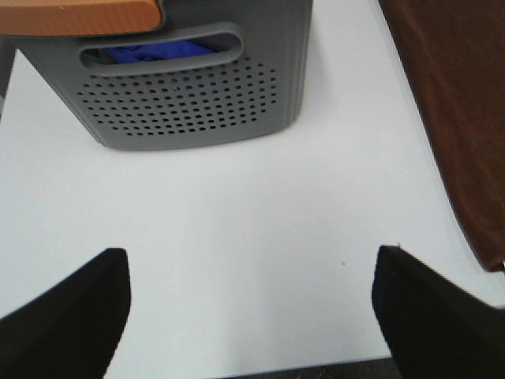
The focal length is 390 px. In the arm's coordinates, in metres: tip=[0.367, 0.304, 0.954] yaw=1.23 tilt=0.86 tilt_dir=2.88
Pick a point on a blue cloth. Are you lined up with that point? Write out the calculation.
Blue cloth: at (155, 53)
Where the gripper would land if lowered straight down: (268, 341)
Offset right in the picture ~ -0.082 m
Offset up in the picture ~ 0.196 m
Picture right, in the arm's axes = (cos(yaw), sin(yaw)) = (cos(1.23), sin(1.23)) = (0.334, 0.942)
Picture up, in the arm's axes = (-sin(yaw), cos(yaw)) = (-0.942, 0.334)
Move = offset right * picture right + offset up * picture up = -0.082 * (0.334, 0.942) + 0.196 * (-0.942, 0.334) = (-0.212, -0.012) m
Target = tip + move = (0.367, 0.304) + (-0.212, -0.012) = (0.155, 0.292) m
Distance to move = sqrt((-0.212)**2 + (-0.012)**2) = 0.212 m
Lined up (within 0.02 m)? 0.212 >= 0.02, so no
